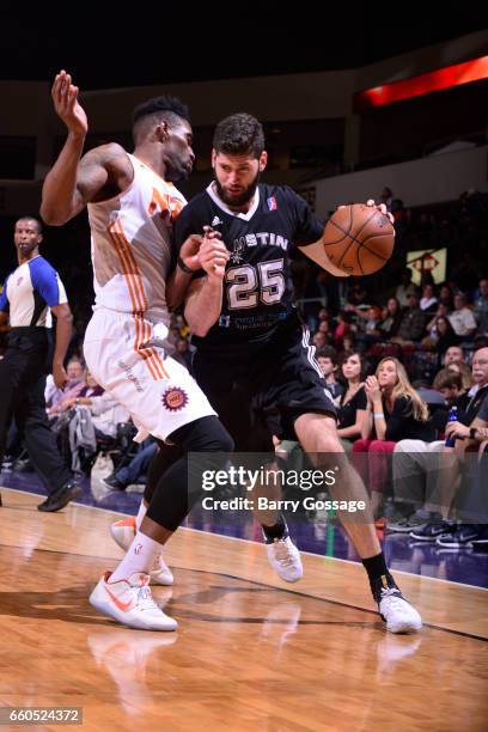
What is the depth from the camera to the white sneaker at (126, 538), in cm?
436.3
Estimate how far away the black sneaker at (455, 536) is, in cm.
621.5
